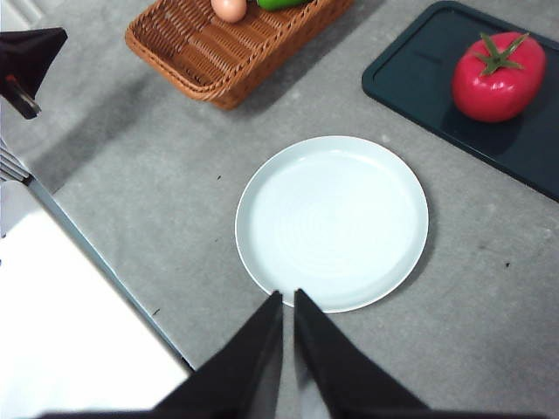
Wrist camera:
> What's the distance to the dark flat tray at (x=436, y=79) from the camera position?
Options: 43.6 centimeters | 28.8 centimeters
43.6 centimeters
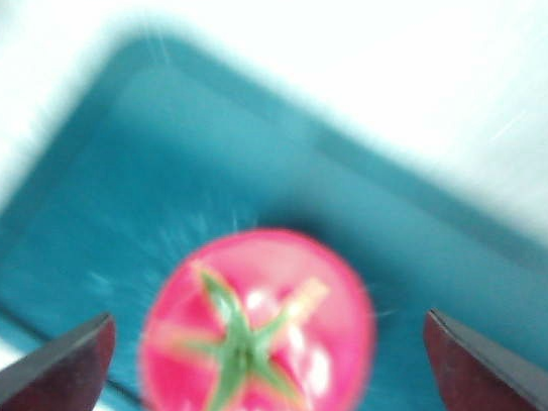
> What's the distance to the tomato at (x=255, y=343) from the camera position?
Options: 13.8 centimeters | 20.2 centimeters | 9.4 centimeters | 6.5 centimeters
13.8 centimeters
